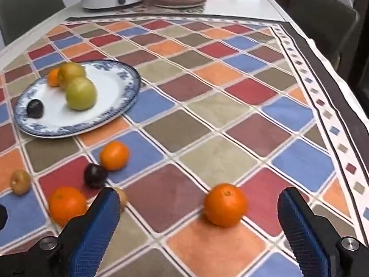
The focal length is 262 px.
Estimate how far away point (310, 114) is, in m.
0.376
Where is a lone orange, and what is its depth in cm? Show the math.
Pixel: (225, 205)
Edges: (204, 198), (245, 214)
Apparent span = sqrt((245 - 204)^2 + (214 - 198)^2) = 44 px
Actual span: about 4.0 cm
Depth = focal length * actual span / apparent span = 262 * 4.0 / 44 = 23.8 cm
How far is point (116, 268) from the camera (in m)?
0.192
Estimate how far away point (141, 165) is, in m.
0.290
